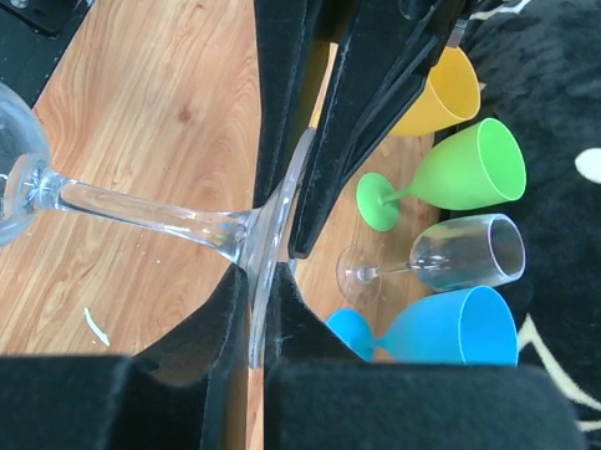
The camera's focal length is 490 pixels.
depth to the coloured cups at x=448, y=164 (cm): 47.9
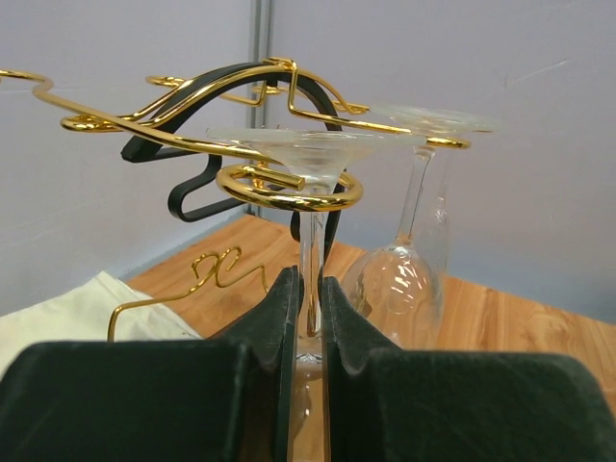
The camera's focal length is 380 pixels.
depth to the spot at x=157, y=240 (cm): 58.3
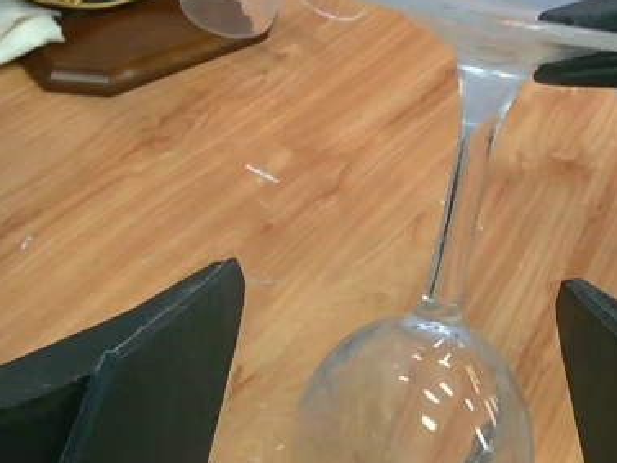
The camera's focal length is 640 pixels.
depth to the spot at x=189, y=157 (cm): 46.4
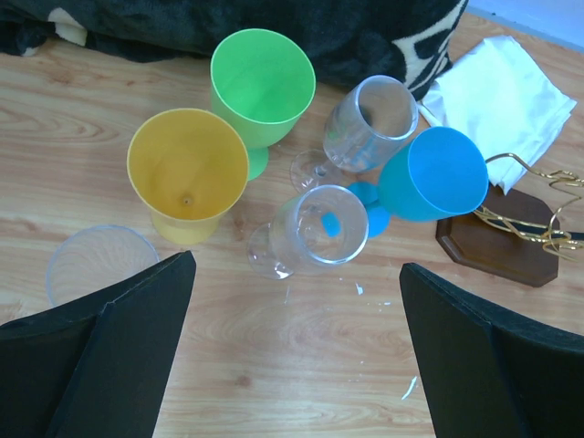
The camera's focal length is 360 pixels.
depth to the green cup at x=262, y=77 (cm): 33.5
